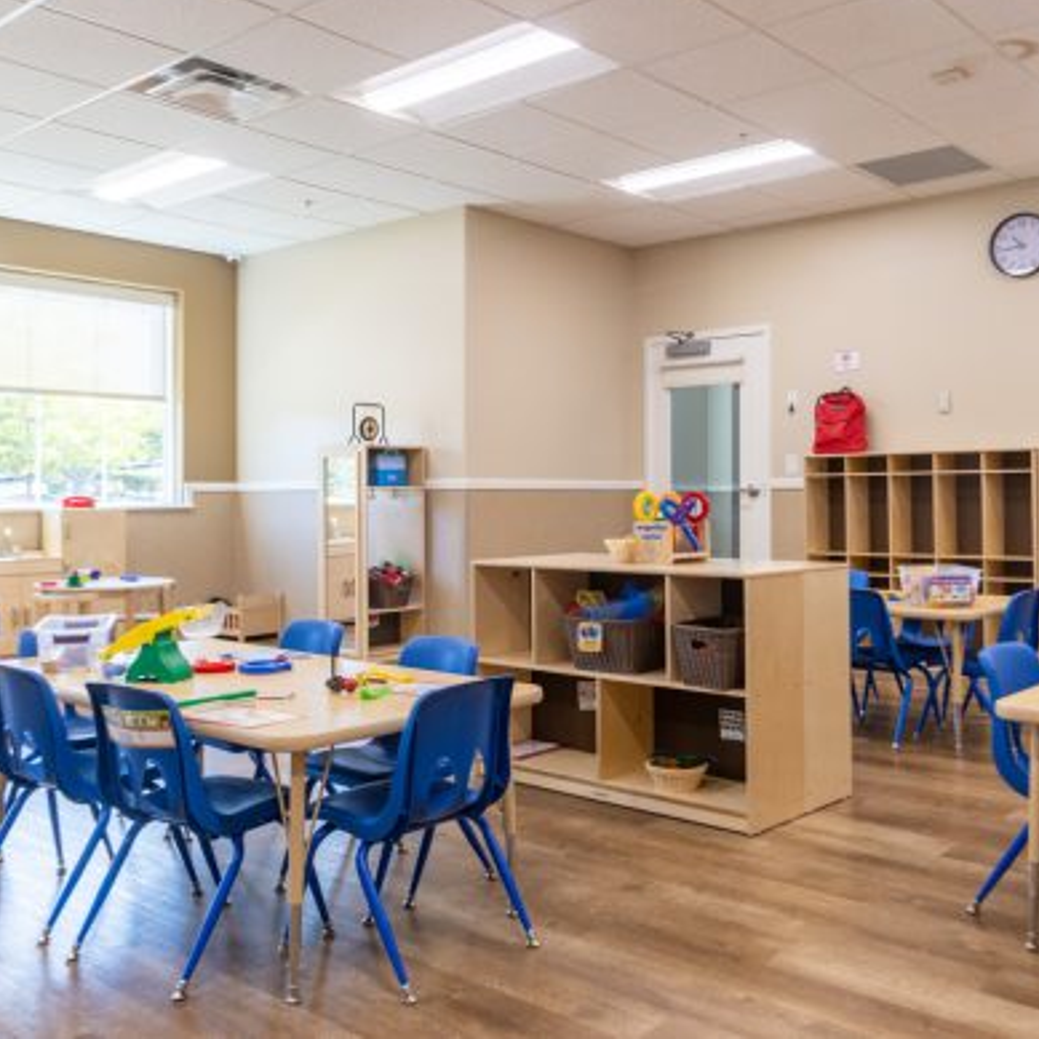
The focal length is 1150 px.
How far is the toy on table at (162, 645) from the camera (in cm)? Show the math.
Edges: (105, 667), (210, 607)
True span ≈ 37.9 cm
Apparent span = √((210 - 105)² + (667 - 607)²) = 121 px
Depth = focal length × true span / apparent span = 1150 × 37.9 / 121 = 360.2 cm
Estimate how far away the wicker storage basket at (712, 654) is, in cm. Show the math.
Edges: (671, 654), (744, 654)
True span ≈ 27.2 cm
Apparent span = 744 - 671 = 73 px
Depth = focal length × true span / apparent span = 1150 × 27.2 / 73 = 428.5 cm
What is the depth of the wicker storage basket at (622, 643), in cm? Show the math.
Edges: (569, 646), (664, 646)
True span ≈ 38.2 cm
Apparent span = 664 - 569 = 95 px
Depth = focal length × true span / apparent span = 1150 × 38.2 / 95 = 462.4 cm
